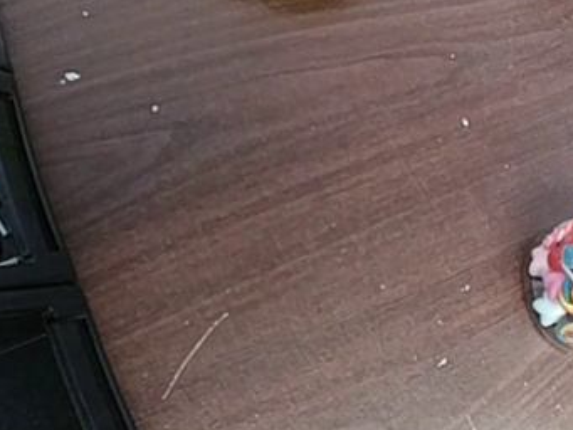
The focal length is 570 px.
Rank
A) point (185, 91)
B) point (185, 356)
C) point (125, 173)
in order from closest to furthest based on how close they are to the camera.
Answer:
1. point (185, 356)
2. point (125, 173)
3. point (185, 91)

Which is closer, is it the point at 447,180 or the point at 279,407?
the point at 279,407

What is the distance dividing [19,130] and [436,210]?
24.1 centimetres

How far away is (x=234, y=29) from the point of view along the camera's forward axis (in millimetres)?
347

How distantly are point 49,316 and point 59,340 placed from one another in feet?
0.036

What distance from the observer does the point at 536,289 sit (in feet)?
1.059

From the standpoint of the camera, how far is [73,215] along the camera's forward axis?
28.7 cm

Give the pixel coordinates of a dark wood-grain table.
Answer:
[370, 162]

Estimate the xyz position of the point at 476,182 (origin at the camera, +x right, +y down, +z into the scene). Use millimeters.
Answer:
(122, -22, 350)

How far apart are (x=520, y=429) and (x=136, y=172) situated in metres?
0.269

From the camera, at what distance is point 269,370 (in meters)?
0.284

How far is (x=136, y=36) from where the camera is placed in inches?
13.01

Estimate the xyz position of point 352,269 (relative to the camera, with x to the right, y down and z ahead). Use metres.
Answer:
(0.036, 0.030, 0.312)

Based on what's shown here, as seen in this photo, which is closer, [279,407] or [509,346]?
[279,407]

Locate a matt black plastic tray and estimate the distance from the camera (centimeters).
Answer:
(42, 220), 25.0 centimeters

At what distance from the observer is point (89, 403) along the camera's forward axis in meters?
0.221

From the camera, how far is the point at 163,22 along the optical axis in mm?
338

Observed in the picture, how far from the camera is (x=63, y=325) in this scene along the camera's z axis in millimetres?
232

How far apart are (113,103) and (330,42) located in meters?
0.145
